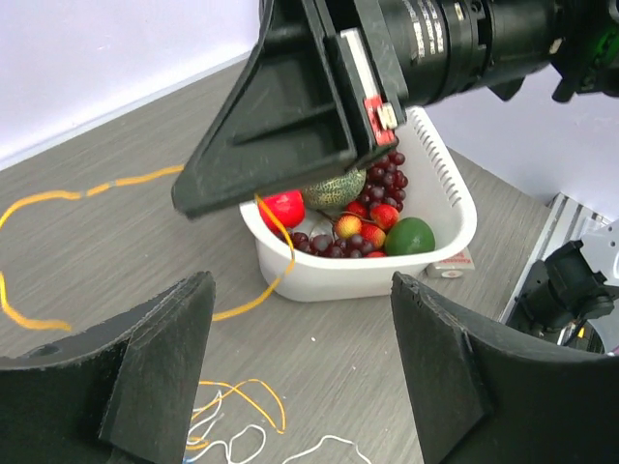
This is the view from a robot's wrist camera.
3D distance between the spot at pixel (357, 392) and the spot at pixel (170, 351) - 0.402 m
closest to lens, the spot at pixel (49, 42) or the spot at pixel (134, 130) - The spot at pixel (49, 42)
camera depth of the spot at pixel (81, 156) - 0.596 m
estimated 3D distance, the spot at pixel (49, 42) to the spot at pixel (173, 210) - 0.301 m
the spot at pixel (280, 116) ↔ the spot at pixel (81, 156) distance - 0.560 m
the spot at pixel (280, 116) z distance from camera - 0.164 m
